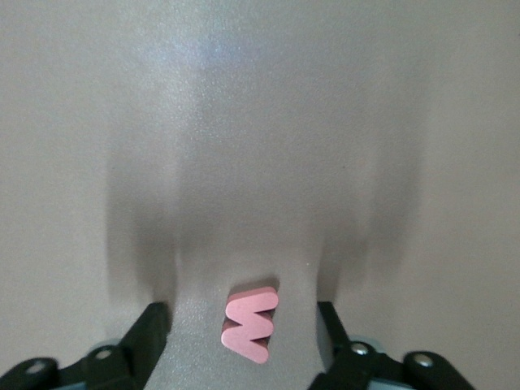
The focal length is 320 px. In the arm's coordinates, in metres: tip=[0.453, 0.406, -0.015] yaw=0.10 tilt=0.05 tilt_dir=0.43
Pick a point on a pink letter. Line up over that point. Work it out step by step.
Pink letter: pixel (244, 306)
Spot straight below the gripper: (241, 310)
Offset right in the image ≈ 0.002 m
Offset up in the image ≈ 0.011 m
Image right, in the arm's axes = (cos(yaw), sin(yaw)) = (cos(0.10), sin(0.10)) = (0.995, 0.100)
Image up, in the arm's axes = (-sin(yaw), cos(yaw)) = (-0.100, 0.995)
Move = offset right × image right + offset up × image up = 0.002 × (0.995, 0.100) + 0.011 × (-0.100, 0.995) = (0.001, 0.011) m
Target = tip + move = (0.453, 0.406) + (0.001, 0.011) = (0.454, 0.417) m
Length of the move = √(0.001² + 0.011²) = 0.011 m
Lined up to begin with (within 0.02 m)? 0.011 < 0.02, so yes
